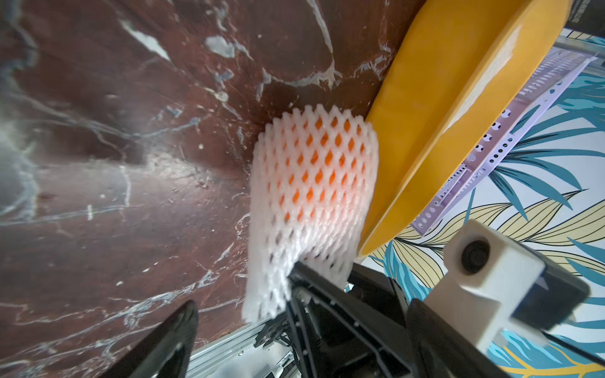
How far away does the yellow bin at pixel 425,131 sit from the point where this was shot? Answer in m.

0.147 meters

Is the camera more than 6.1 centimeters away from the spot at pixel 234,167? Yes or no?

Yes

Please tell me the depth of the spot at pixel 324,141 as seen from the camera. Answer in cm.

11.5 centimeters

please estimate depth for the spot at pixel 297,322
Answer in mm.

125 millimeters

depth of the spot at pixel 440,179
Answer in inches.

11.0 inches

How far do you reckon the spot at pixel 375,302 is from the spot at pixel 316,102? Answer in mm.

140 millimeters

